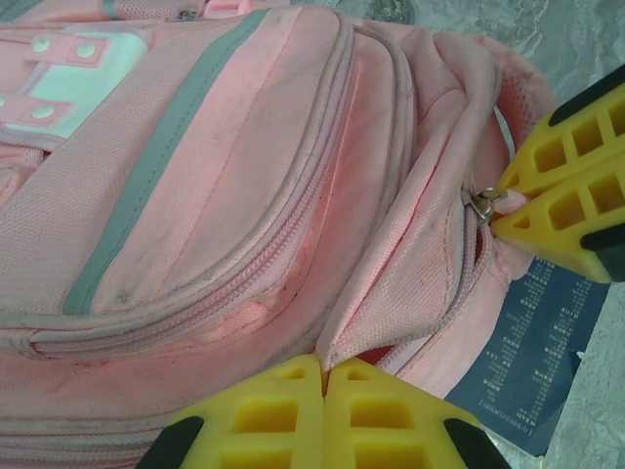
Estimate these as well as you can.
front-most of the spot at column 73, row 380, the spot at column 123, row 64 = the spot at column 73, row 380
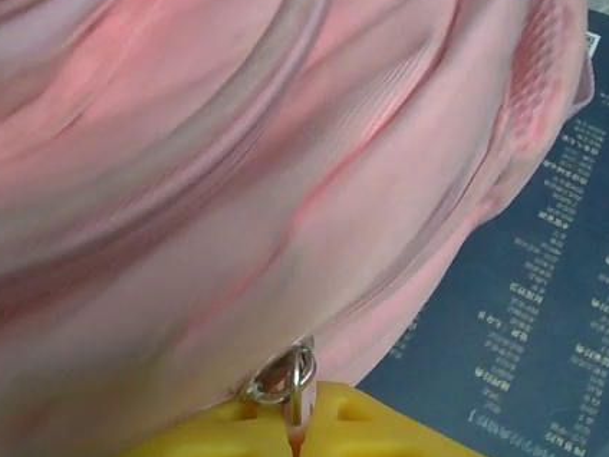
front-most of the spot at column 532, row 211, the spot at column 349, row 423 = the spot at column 349, row 423
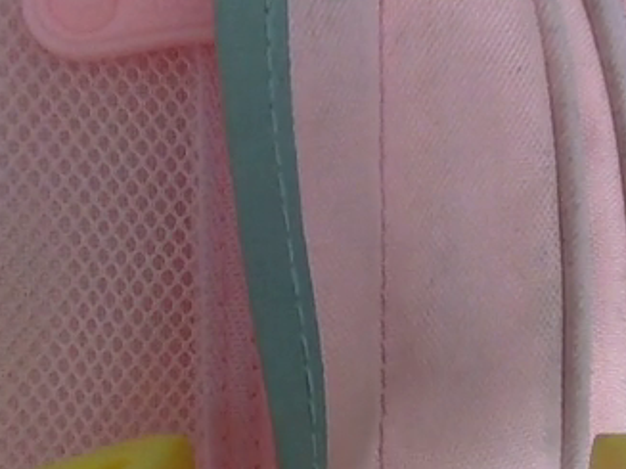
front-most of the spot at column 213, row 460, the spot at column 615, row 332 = the spot at column 213, row 460
